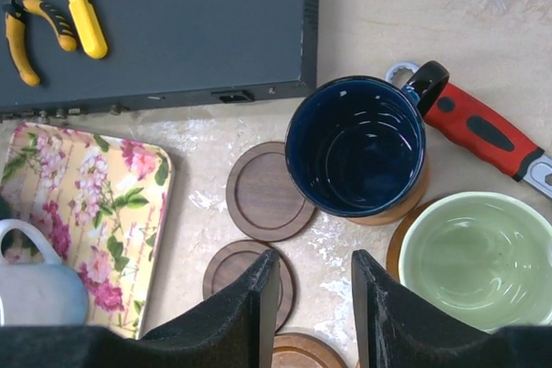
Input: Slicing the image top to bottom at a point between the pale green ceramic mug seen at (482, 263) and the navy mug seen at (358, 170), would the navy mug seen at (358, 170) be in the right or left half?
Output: left
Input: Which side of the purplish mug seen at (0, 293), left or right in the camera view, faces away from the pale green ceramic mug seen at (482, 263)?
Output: left
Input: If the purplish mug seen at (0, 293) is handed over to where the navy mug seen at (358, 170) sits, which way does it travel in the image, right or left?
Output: right
